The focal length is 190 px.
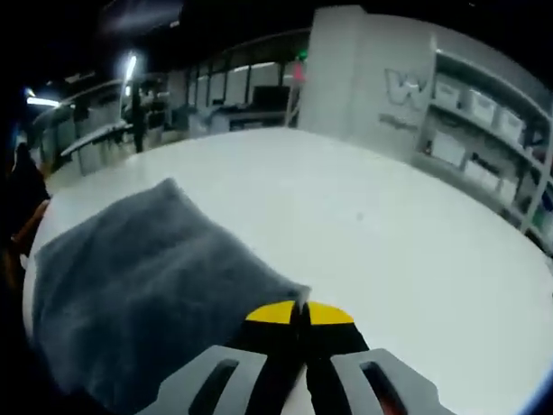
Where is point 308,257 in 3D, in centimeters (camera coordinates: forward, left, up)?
(21.1, -3.5, -5.7)

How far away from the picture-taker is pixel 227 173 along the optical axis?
39.9cm

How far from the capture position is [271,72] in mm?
3144

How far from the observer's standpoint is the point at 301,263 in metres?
0.202

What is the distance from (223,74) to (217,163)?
16.321 ft

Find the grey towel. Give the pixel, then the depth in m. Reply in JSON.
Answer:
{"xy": [146, 288], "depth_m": 0.138}

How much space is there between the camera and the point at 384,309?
14.9 centimetres

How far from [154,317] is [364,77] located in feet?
8.904

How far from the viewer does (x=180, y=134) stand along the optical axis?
12.411 ft

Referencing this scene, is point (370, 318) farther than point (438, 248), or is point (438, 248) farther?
point (438, 248)

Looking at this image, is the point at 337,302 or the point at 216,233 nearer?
the point at 337,302

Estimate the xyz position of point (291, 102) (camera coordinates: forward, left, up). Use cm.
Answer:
(234.8, -18.4, 144.5)

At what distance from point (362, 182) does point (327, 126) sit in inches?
87.66

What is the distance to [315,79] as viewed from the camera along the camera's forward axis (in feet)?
6.997

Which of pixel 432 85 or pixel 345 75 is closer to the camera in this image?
pixel 432 85

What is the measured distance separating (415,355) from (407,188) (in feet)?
1.444

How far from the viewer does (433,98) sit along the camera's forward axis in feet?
3.684

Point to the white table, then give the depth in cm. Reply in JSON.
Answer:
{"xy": [416, 253], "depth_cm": 21.8}

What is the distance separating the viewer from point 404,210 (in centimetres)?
32.2
